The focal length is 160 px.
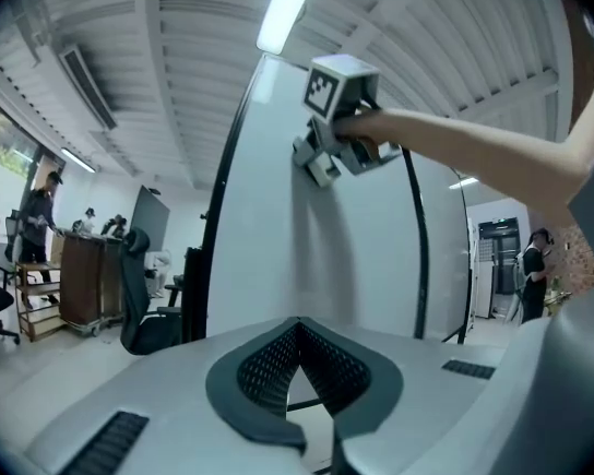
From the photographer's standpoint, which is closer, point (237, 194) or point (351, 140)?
point (351, 140)

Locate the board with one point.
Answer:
(312, 252)

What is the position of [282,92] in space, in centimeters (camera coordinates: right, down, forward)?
(-3.9, -37.0, 33.6)

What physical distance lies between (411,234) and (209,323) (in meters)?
0.538

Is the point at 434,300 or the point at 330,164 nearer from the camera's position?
the point at 330,164

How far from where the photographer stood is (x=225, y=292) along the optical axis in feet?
0.835

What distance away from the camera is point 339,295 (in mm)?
324

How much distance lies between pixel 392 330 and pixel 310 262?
309mm

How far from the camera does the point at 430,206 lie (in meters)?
0.487

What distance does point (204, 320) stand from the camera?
229 millimetres

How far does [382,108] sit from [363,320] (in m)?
0.399

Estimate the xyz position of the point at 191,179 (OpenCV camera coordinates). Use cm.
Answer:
(-157.6, -85.8, 214.6)

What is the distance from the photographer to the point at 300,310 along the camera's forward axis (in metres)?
0.295

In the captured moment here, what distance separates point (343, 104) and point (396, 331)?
0.523m

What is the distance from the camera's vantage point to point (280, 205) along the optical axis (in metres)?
0.302

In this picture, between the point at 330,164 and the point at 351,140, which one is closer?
the point at 351,140

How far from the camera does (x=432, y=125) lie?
13.5 centimetres

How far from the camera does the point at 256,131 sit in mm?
300
